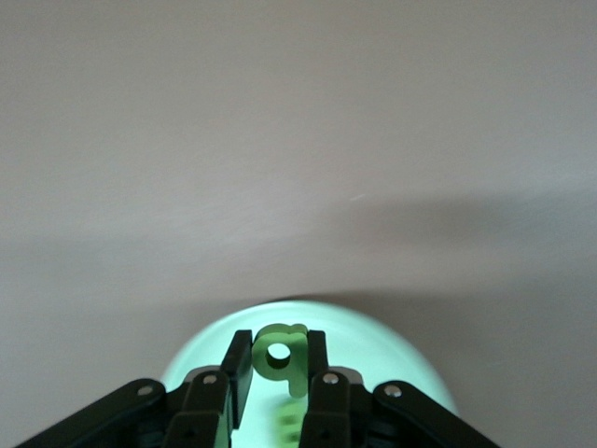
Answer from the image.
### What depth does the camera see pixel (437,173) at (centimetres)? Format: JSON
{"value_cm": 24.2}

### Compare the depth of pixel (476,152) and pixel (342,393). Which is farther? Format: JSON
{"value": "pixel (476,152)"}

### What's the range from the camera to pixel (436,197) (centimetres)? Format: JSON
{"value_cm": 24.3}

